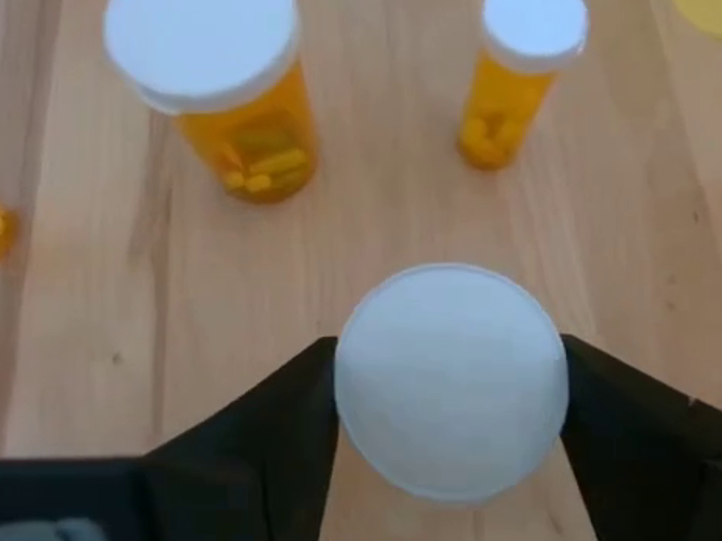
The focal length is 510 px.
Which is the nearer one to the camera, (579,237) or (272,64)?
(272,64)

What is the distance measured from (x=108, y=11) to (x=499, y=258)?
129 millimetres

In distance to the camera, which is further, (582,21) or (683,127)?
(683,127)

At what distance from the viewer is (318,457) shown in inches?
3.38

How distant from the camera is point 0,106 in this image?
194 mm

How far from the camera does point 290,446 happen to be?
2.84 inches

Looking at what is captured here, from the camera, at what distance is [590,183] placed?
17.4cm

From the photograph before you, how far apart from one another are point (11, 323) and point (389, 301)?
5.46 inches

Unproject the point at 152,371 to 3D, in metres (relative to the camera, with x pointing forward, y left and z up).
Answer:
(0.163, 0.066, -0.032)

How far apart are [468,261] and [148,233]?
10.9 cm

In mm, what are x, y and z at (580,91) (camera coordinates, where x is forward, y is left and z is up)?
(184, -83, 67)

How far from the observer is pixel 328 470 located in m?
0.093

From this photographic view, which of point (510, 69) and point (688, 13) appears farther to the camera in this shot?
point (688, 13)

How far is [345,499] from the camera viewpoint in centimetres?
15.0

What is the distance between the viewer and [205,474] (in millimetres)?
48

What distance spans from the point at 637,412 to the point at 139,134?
18.2cm

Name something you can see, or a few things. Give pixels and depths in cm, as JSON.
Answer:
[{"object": "amber medicine bottle", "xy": [449, 374], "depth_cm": 9.4}]

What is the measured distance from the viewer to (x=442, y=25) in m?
0.195
